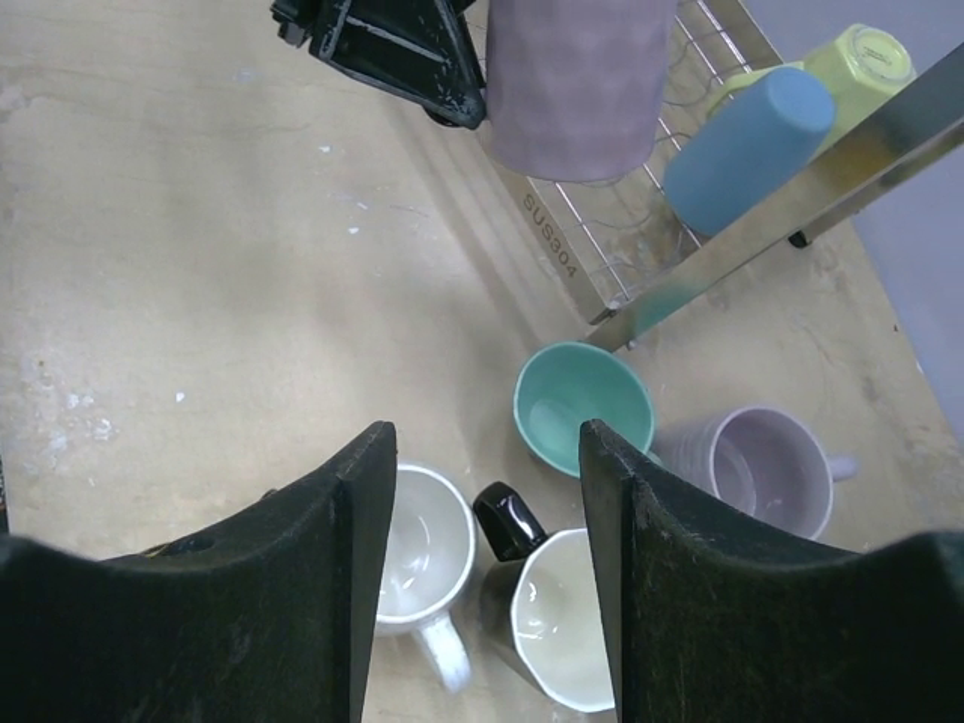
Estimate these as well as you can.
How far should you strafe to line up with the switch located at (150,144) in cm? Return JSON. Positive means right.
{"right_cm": null}
Side of the teal cup located at (585,407) with respect to the end effector: left or right? Return JSON.
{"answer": "right"}
For alignment with the blue cup located at (746,143), is a left correction of the hand required? Return JSON.
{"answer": false}
Any white cup in view? Return JSON.
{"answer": true}
